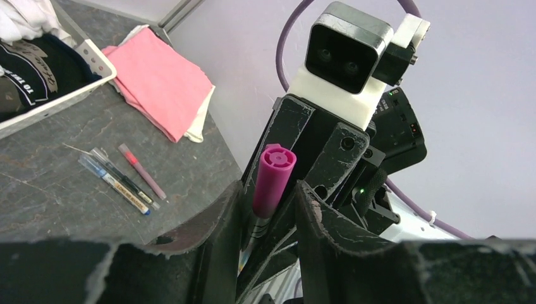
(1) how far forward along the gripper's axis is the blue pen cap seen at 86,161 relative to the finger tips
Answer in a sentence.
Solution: I'd say 6.7 inches.
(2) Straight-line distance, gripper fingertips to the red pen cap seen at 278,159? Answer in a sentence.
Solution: That's about 2.2 inches.
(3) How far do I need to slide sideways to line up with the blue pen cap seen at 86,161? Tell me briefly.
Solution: About 10.9 inches left.
